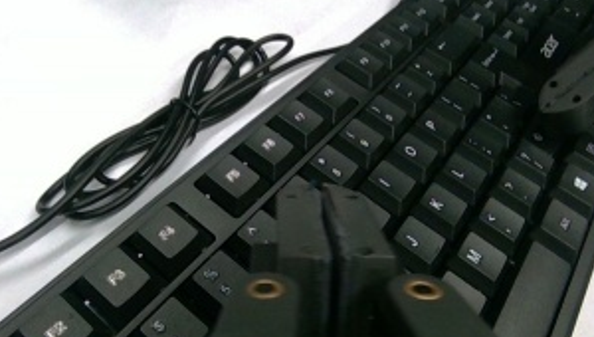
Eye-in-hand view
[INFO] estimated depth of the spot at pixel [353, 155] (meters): 0.162
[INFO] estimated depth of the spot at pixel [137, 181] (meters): 0.154
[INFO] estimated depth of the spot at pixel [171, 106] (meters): 0.172
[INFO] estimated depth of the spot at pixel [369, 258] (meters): 0.076
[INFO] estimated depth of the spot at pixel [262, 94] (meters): 0.202
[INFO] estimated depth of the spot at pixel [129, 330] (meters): 0.110
